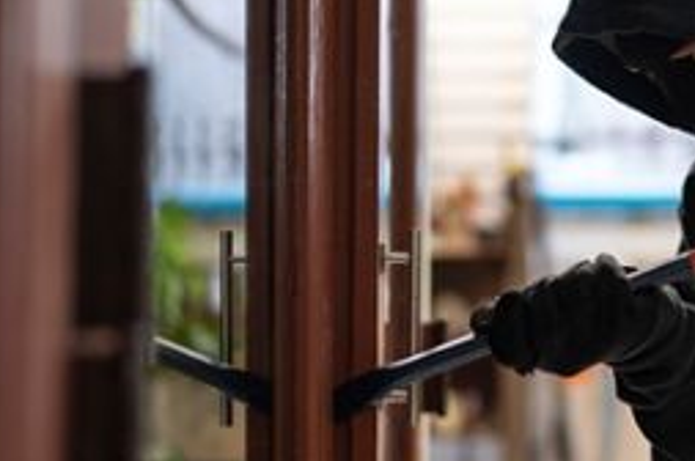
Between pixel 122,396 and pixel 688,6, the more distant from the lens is pixel 688,6.
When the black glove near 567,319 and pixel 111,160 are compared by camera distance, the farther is the black glove near 567,319.
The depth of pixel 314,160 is 2.3 metres.
